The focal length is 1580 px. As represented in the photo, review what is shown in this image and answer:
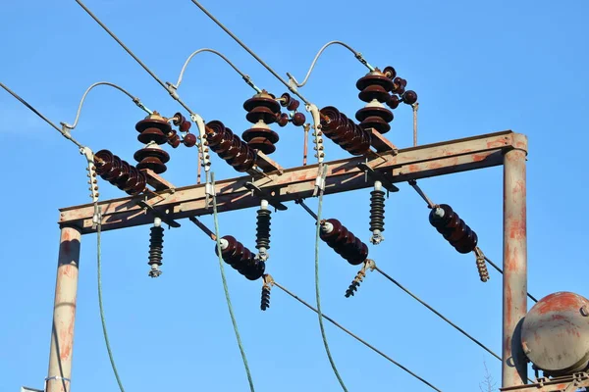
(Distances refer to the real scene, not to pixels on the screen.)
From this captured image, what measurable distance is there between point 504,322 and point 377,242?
1.99 meters

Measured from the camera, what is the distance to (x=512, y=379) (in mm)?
14336

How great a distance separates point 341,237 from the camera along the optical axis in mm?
17344

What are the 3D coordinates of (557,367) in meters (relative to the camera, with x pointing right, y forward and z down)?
(2.38, 14.30, 1.56)

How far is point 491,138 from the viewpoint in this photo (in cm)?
1527

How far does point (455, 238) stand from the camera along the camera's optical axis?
682 inches

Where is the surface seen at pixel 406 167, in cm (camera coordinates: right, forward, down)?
(114, 1598, -29)

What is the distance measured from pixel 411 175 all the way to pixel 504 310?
2013mm

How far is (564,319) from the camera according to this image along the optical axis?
14422 mm

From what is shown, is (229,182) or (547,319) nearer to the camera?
(547,319)

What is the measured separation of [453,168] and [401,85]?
2126mm

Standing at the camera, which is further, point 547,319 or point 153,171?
point 153,171

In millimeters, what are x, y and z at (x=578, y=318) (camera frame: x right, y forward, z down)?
(2592, 14406, 1124)

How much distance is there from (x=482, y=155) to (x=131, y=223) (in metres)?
4.37

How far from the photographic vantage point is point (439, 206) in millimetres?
17094

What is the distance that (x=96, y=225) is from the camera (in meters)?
17.5

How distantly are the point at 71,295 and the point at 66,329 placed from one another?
439mm

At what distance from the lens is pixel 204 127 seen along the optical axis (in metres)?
16.7

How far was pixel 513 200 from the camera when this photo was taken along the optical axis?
14.9 m

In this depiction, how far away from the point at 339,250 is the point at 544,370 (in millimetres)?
3730

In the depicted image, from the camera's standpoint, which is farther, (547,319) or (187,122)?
(187,122)
